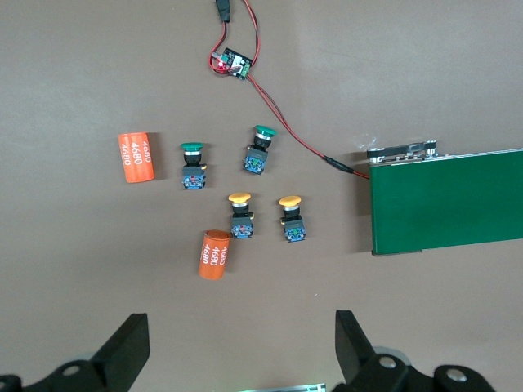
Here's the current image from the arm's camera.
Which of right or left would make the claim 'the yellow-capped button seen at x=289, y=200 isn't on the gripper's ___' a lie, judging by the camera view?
Right.
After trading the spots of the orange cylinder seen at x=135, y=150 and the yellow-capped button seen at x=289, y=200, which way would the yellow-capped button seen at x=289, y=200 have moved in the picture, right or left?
Left.
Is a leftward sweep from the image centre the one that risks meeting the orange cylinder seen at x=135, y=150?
Yes.
